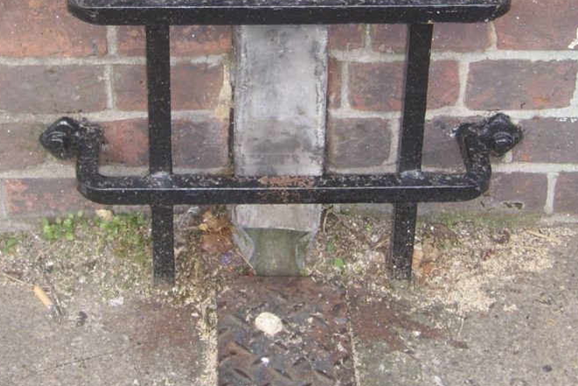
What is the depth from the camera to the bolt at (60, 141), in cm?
168.5
